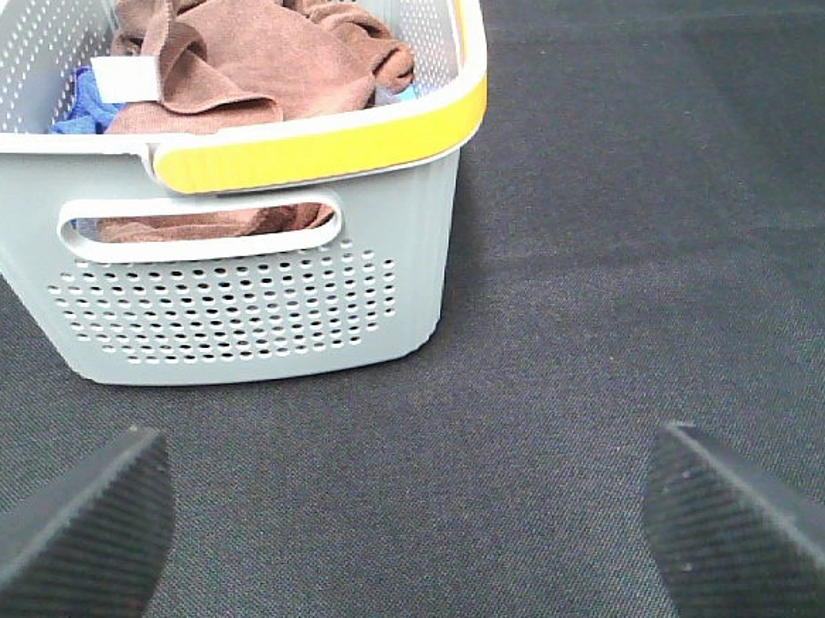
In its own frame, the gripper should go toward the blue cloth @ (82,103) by 213 millimeters to the left and 23 millimeters up.
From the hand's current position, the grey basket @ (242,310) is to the left.
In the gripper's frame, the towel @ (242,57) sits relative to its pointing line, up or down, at 52 millimeters up.
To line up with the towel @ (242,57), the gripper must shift left.
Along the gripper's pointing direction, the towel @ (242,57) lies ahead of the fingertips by 429 millimeters.
